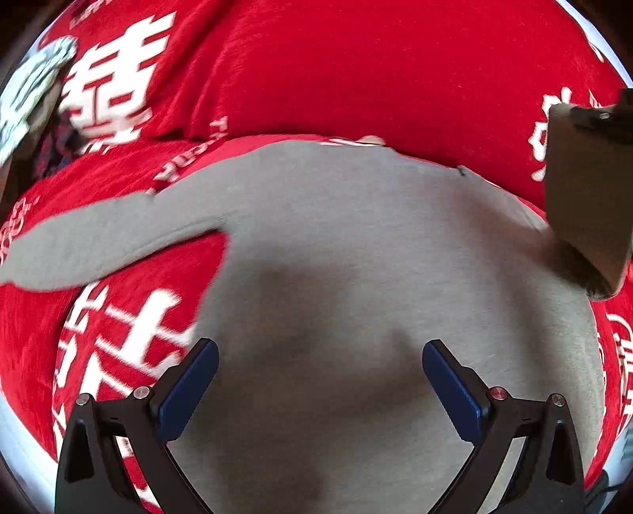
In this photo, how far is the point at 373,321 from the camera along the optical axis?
0.448ft

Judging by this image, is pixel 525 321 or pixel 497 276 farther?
pixel 497 276

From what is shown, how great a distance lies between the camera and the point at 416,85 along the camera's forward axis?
248 mm

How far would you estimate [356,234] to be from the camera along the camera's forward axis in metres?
0.183

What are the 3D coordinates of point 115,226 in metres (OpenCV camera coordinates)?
(-0.210, -0.036, 0.190)

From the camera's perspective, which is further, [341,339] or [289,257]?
[289,257]

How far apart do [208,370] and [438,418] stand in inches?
4.83

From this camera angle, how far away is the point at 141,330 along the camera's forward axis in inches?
4.83

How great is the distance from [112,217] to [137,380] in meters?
0.193

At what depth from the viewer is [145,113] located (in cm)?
30.1

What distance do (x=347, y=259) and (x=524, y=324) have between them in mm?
159

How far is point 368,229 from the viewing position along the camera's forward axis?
0.621 feet

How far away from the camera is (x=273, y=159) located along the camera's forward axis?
0.249 meters

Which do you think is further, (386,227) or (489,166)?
(489,166)

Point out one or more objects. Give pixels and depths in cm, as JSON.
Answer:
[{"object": "red cover", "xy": [356, 71], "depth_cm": 25.1}]

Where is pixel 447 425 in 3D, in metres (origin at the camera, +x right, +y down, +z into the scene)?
(0.074, 0.093, 0.099)

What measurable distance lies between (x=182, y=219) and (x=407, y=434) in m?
0.211

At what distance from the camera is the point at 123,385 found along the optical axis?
99 mm
